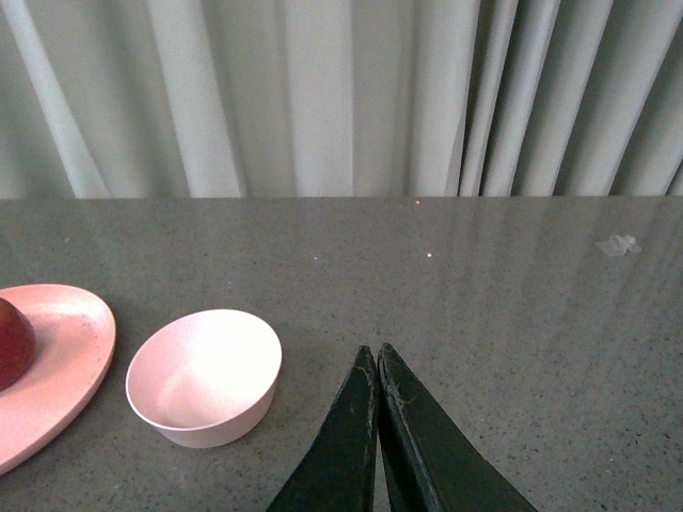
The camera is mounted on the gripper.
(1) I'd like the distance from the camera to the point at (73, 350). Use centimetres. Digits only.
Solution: 40.2
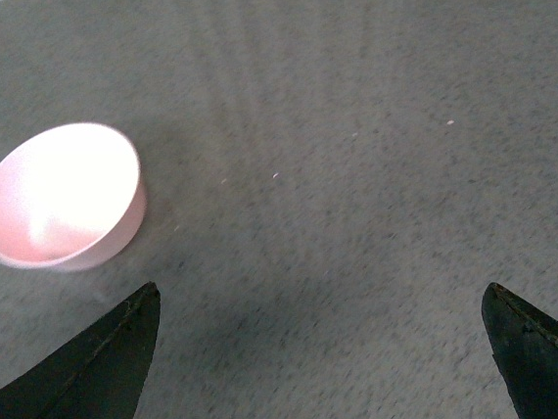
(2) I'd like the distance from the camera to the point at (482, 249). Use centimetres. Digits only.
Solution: 26.9
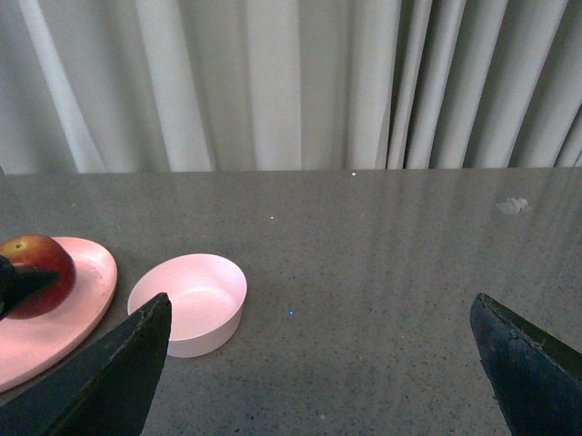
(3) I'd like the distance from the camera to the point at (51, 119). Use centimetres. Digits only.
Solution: 69.9
